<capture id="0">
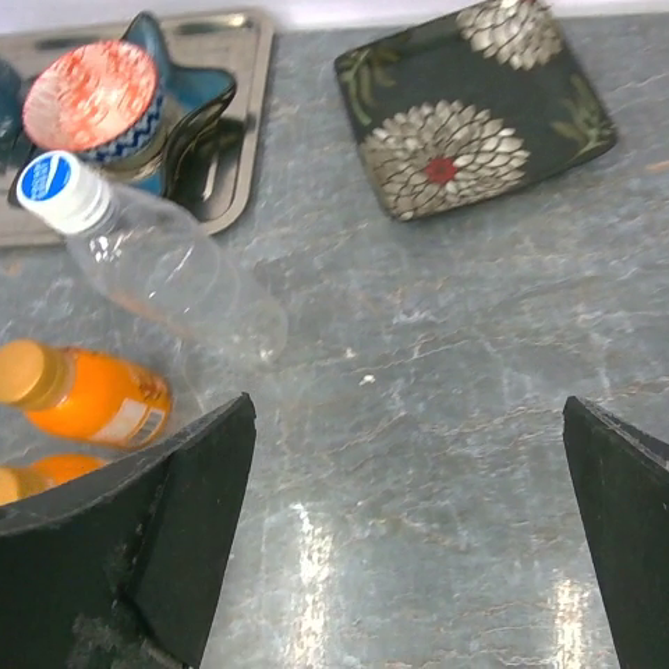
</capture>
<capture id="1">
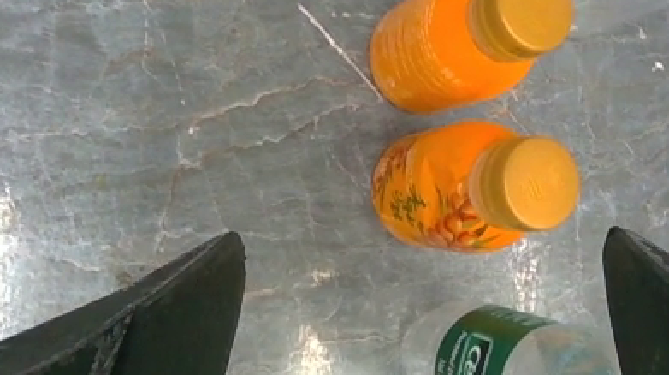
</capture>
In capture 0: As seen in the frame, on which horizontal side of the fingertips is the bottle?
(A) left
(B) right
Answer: A
